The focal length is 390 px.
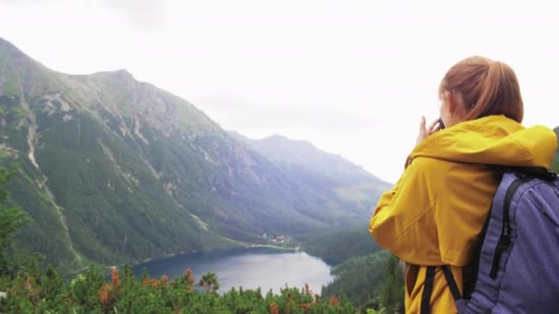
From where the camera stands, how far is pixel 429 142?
6.76ft

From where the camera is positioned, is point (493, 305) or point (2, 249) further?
point (2, 249)

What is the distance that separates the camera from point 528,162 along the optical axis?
190 centimetres

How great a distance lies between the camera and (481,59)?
234cm

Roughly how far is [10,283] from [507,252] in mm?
9646

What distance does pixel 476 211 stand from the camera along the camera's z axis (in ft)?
6.57

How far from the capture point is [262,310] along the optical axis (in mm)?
7141

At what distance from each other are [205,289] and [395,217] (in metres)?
8.47

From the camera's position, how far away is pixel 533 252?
1760 millimetres

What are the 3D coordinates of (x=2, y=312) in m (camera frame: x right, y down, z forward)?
(-4.57, 2.57, 6.39)

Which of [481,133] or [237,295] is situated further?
[237,295]

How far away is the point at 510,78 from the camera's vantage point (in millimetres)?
2273

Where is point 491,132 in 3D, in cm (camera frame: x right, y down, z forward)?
(113, -13, 206)

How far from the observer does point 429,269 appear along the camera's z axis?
2.12 meters

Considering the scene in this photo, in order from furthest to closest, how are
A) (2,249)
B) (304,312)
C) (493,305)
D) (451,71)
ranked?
1. (2,249)
2. (304,312)
3. (451,71)
4. (493,305)

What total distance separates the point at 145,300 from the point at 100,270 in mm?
2200

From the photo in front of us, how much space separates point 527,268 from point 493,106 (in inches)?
36.7

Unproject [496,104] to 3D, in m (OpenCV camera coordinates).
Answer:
(1.25, -0.30, 2.23)

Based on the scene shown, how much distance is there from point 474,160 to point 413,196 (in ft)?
1.16

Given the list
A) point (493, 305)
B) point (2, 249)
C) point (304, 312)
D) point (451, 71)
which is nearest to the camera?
point (493, 305)

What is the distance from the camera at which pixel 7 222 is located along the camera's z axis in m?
13.5

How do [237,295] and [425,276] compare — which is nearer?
[425,276]

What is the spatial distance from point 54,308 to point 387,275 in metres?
39.6
